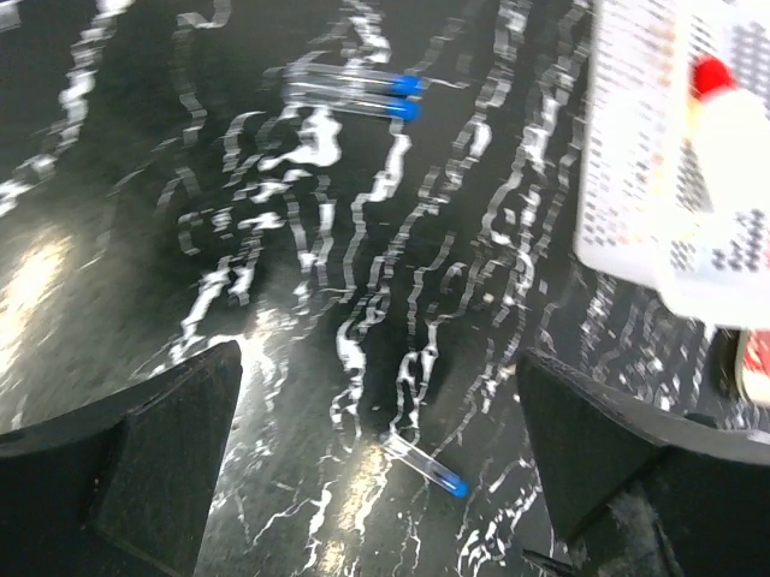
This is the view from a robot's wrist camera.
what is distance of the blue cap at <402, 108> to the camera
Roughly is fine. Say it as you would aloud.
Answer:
Thirty-two centimetres
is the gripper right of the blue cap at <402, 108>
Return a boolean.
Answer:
False
